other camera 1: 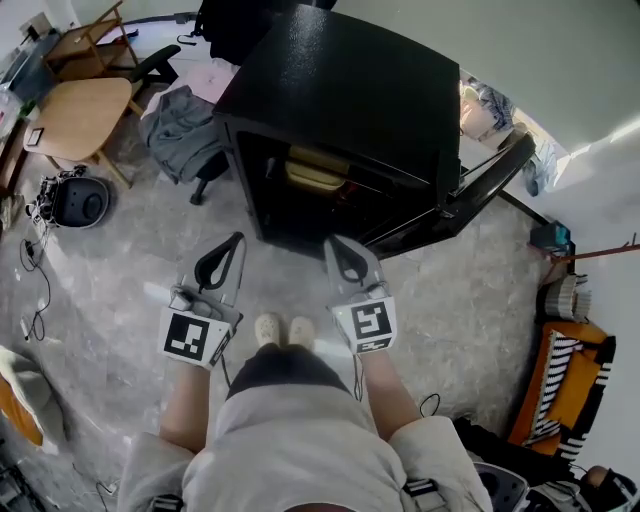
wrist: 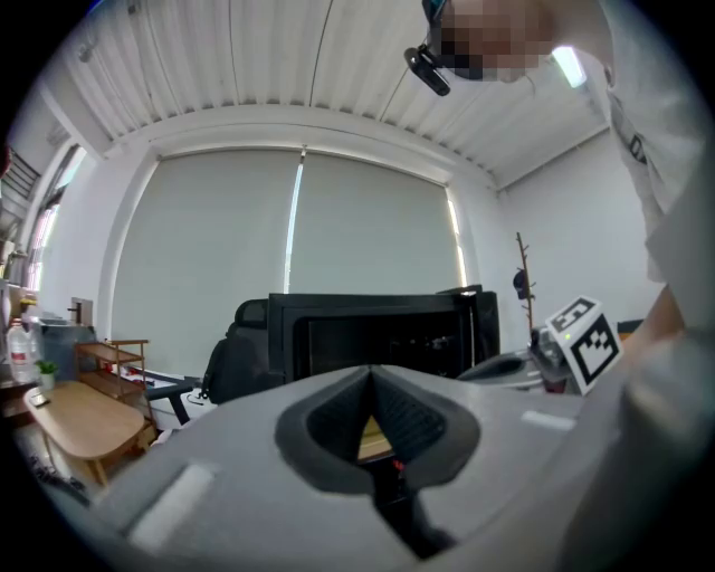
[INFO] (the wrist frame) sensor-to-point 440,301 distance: 308 millimetres
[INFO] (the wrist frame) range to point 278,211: 1223 millimetres
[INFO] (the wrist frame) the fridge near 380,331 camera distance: 547 millimetres
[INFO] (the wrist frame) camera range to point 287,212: 1243 millimetres
